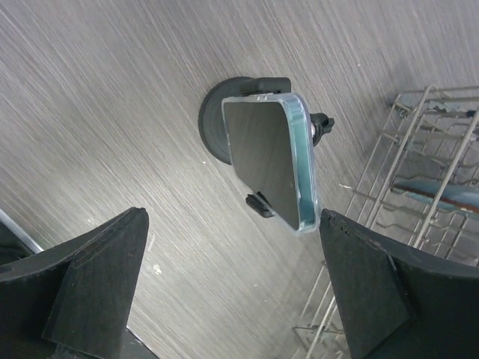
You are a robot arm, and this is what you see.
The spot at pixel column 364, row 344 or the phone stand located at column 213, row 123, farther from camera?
the phone stand located at column 213, row 123
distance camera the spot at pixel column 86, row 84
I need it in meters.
0.322 m
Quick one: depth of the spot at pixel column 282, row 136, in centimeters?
15.2 cm
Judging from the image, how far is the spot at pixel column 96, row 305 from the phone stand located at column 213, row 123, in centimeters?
28.7 cm
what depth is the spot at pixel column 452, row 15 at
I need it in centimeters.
43.7 cm
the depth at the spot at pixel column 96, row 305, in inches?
3.7 in
